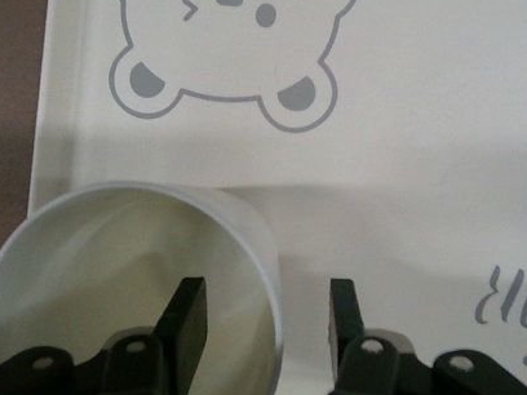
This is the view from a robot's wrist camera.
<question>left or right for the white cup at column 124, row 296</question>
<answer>left</answer>
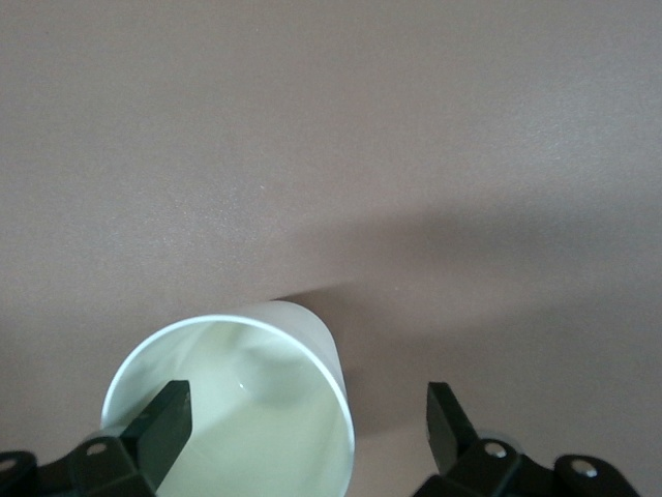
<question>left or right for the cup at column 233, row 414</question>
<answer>left</answer>
